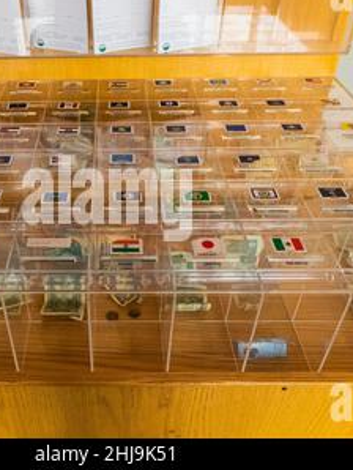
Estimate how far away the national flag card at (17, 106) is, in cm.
115.0
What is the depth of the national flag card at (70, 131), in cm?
106.1
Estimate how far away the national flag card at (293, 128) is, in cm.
105.6
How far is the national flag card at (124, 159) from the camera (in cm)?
97.4
